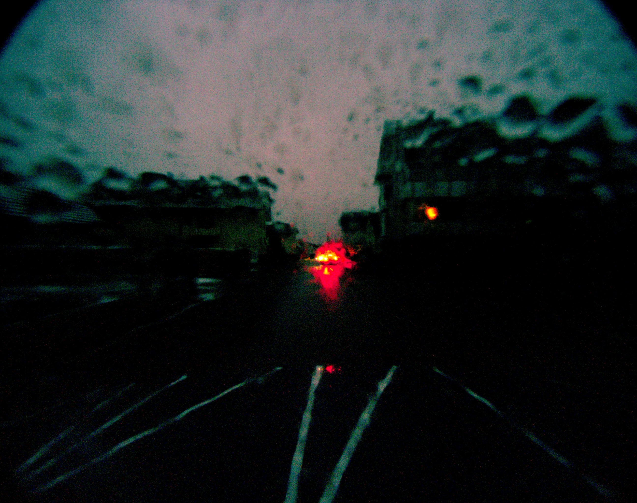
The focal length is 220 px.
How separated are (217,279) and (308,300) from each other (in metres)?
6.41

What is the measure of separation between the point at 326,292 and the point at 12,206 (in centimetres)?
2032

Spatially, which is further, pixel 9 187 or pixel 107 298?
pixel 9 187

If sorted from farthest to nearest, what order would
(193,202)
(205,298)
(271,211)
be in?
(271,211)
(193,202)
(205,298)

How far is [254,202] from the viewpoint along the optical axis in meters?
24.8

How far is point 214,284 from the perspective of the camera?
10.5 m

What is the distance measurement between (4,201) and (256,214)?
16487 millimetres

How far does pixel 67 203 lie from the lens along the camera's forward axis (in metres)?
18.7

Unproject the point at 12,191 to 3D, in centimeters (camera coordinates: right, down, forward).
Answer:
(-2045, -414, 1491)

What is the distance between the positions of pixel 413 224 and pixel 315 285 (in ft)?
30.3

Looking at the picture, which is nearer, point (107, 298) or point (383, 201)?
point (107, 298)

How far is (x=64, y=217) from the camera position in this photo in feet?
55.4

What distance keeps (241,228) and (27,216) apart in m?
14.2

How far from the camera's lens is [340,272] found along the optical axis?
59.3ft

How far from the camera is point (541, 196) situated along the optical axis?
16083mm

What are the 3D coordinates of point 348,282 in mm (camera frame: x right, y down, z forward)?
(1562, 1552, 12041)

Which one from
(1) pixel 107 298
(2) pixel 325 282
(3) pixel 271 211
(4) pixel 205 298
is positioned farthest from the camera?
(3) pixel 271 211

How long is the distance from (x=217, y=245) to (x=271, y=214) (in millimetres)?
12028

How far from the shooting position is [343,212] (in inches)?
1880

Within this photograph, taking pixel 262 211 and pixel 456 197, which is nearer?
pixel 456 197

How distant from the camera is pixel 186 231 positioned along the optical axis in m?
24.5

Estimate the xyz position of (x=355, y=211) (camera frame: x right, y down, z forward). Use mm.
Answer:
(7635, -9019, 47733)

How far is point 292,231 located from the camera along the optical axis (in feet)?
175
